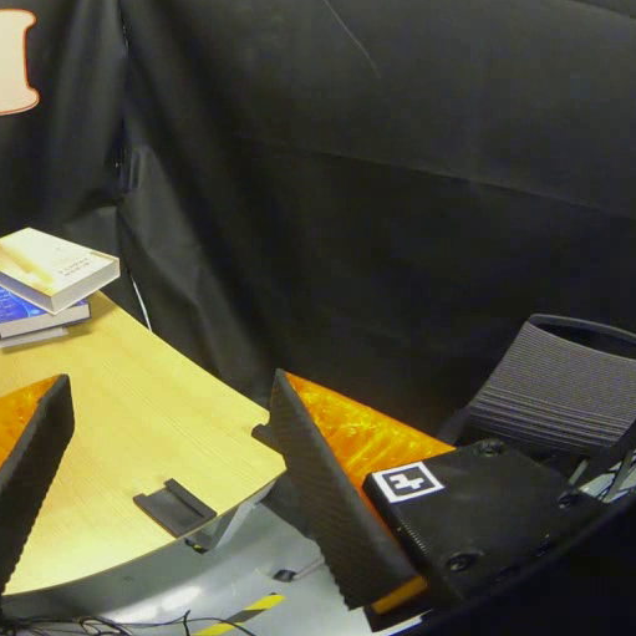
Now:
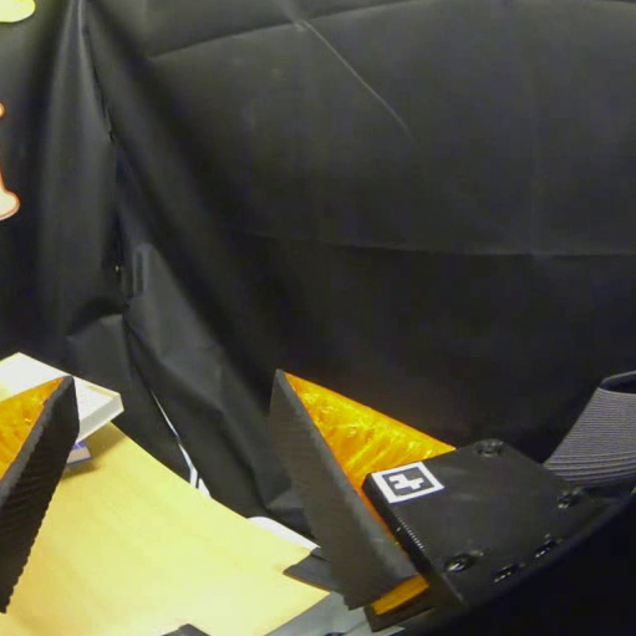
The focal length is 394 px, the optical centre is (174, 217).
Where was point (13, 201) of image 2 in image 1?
[34, 96]
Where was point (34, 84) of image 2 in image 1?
[63, 2]
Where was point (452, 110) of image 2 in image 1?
[410, 58]
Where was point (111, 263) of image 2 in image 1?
[112, 159]
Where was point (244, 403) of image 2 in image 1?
[217, 302]
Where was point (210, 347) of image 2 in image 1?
[190, 244]
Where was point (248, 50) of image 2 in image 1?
out of view
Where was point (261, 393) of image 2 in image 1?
[231, 287]
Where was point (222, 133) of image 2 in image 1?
[227, 56]
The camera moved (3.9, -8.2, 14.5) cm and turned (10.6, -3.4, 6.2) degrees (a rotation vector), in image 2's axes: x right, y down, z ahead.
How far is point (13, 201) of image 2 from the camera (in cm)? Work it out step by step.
In image 1: (34, 96)
Lens distortion: too large to triangulate
Depth by eye ≈ 84.5 cm
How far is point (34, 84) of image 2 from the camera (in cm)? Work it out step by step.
In image 1: (63, 2)
Lens distortion: too large to triangulate
Depth by eye ≈ 87.4 cm
